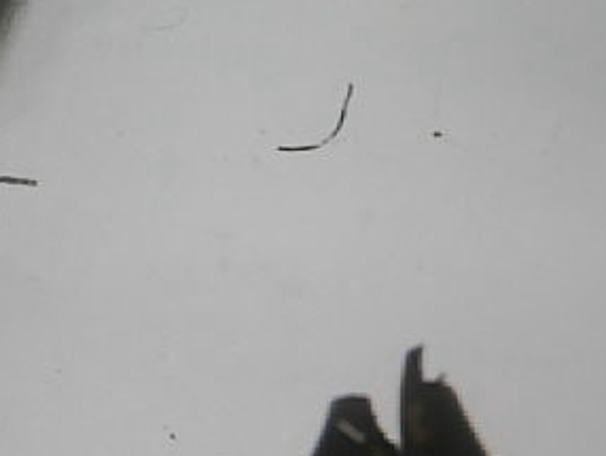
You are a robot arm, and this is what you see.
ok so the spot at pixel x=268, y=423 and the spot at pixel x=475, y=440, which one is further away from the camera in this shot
spot at pixel x=268, y=423
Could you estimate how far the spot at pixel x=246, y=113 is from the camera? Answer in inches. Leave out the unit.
14.8
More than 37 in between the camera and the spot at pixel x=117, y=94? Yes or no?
No
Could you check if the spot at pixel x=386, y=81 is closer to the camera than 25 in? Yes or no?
Yes
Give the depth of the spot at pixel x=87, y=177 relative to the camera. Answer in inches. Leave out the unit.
14.6
